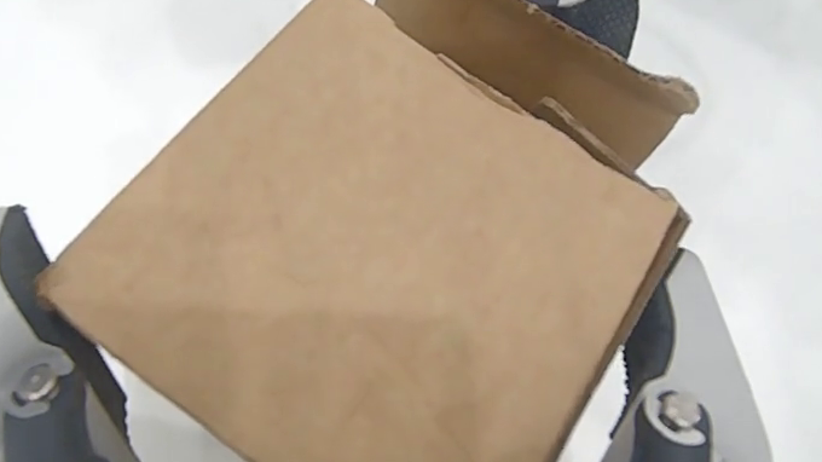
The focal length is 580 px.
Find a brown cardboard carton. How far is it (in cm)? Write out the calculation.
Location: (381, 275)
Edge pixels: (226, 88), (597, 379)
Size in the image = sqrt((597 - 226)**2 + (379 - 88)**2) = 472 px
True size ~ 8.1 cm
Distance = focal length * true size / size in the image = 580 * 8.1 / 472 = 10.0 cm
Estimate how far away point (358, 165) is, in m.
0.100
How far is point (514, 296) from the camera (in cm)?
9.6
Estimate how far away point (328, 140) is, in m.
0.102
